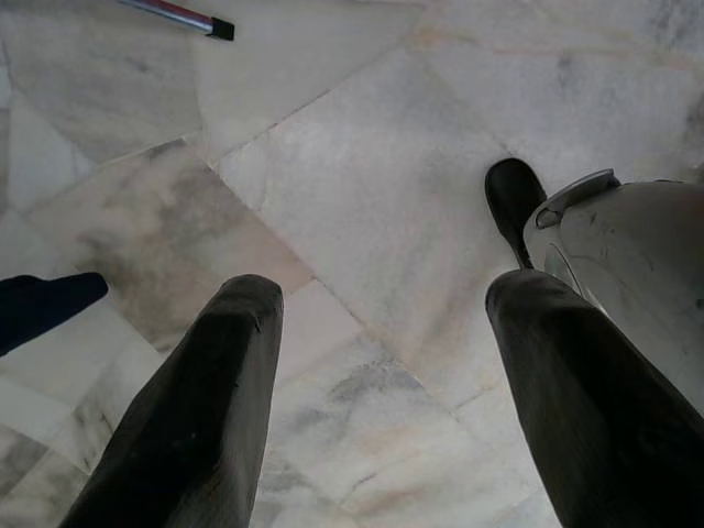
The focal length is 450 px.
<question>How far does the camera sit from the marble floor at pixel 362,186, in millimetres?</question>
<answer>639mm.</answer>
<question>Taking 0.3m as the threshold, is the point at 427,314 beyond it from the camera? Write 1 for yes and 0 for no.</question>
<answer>1</answer>
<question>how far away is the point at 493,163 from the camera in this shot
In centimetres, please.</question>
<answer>61cm.</answer>
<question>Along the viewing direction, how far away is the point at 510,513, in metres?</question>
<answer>0.72m.</answer>
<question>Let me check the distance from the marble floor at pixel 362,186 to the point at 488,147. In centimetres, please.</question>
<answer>18cm.</answer>
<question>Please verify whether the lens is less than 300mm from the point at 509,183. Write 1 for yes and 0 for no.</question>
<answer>0</answer>
